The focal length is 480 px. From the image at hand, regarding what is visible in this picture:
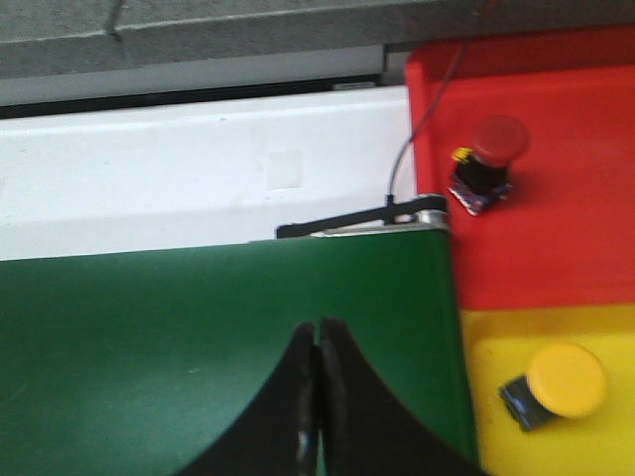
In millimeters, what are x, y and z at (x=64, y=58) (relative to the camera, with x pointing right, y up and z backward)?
(-218, 145, -419)

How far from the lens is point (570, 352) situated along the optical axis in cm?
24.5

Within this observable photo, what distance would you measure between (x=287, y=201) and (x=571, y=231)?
0.709 feet

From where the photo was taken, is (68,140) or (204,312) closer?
(204,312)

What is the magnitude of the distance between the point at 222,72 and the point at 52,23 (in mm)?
144

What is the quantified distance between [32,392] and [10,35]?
30.3 centimetres

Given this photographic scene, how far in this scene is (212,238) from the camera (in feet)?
1.293

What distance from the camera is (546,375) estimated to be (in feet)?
0.795

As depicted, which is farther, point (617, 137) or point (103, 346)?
point (617, 137)

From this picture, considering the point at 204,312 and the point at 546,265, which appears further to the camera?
the point at 546,265

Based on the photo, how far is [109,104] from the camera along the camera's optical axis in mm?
488

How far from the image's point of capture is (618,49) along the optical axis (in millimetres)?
407

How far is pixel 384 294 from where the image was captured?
0.281 m

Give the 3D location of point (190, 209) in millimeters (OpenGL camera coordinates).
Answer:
(-110, 15, -411)

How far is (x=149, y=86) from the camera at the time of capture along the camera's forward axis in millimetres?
469

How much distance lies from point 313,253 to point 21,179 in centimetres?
31.0

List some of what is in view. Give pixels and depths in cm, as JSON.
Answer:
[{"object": "green belt", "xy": [198, 336], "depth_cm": 28.4}, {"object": "yellow tray", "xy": [495, 436], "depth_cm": 29.7}, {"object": "red button", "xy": [489, 162], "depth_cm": 31.3}, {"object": "red tray", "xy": [557, 249], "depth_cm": 34.8}, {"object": "yellow button", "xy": [559, 383], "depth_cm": 24.0}]

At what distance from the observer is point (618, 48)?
1.334ft
